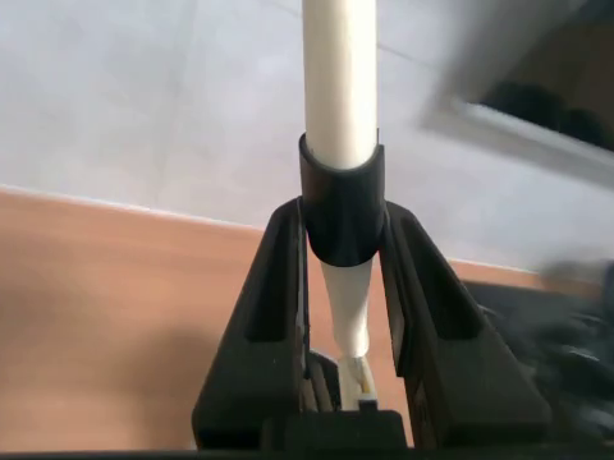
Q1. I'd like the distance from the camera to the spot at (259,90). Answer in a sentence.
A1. It's about 64.5 cm away.

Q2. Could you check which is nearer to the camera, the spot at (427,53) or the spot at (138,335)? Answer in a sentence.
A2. Pretty sure it's the spot at (138,335).

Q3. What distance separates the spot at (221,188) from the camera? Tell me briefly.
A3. 75.5 cm, roughly.

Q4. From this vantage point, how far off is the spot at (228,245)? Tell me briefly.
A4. Maybe 75.6 cm.

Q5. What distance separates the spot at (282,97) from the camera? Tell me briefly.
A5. 66.2 cm.

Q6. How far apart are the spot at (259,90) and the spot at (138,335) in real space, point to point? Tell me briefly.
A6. ~39.8 cm

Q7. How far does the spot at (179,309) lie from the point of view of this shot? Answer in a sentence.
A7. Its depth is about 60.0 cm.

